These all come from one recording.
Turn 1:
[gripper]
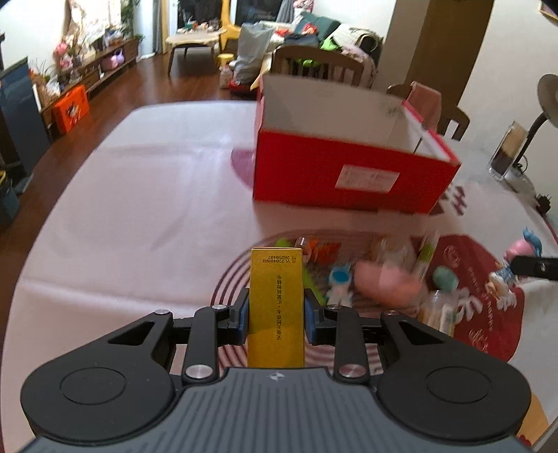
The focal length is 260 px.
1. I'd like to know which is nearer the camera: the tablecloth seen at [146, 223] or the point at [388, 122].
tablecloth seen at [146, 223]
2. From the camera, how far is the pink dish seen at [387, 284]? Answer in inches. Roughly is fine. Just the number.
9
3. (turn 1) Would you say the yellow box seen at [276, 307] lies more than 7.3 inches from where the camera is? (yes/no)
No.
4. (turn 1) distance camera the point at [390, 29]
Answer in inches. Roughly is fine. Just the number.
56
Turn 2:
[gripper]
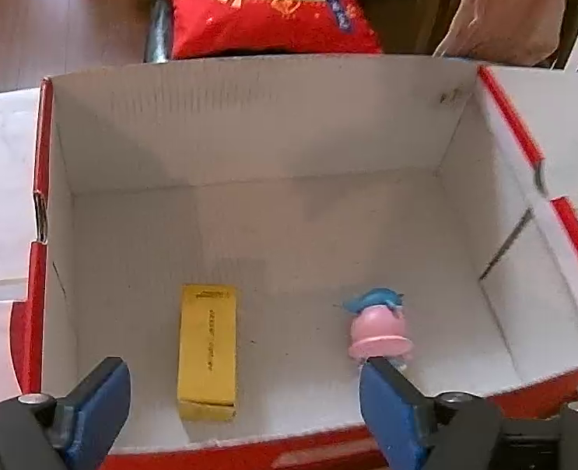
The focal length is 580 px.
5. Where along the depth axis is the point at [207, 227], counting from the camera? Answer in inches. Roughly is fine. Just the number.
15
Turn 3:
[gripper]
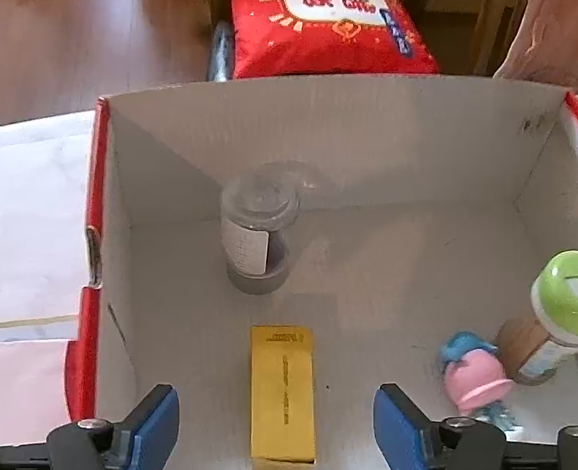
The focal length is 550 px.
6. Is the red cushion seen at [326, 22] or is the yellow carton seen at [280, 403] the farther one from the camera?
red cushion
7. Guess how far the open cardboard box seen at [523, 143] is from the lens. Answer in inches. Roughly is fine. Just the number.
13
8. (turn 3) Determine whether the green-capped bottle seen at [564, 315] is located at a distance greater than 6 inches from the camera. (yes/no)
Yes.
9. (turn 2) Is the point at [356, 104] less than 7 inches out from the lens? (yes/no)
No.
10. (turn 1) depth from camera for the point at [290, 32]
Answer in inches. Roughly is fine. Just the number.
77
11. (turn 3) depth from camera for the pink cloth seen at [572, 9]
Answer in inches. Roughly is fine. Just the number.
31
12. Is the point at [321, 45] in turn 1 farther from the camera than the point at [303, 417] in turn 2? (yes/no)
Yes.
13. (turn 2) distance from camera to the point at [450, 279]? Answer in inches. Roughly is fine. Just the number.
15
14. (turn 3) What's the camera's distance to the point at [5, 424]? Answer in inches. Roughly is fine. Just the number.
10
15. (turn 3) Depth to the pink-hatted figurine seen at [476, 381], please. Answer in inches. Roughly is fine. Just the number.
10
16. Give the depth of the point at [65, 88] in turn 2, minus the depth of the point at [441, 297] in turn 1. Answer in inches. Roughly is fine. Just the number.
3
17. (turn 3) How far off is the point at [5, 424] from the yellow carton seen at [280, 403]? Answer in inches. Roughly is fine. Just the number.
6
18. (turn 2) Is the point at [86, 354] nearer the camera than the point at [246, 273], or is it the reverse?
point at [86, 354]
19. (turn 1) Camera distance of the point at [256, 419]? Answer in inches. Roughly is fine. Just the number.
2
